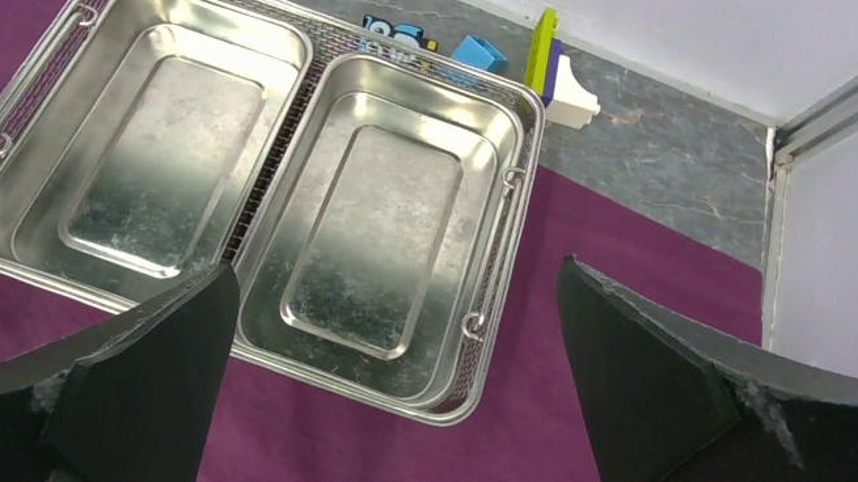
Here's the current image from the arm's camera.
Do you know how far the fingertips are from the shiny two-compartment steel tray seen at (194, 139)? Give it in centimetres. 33 cm
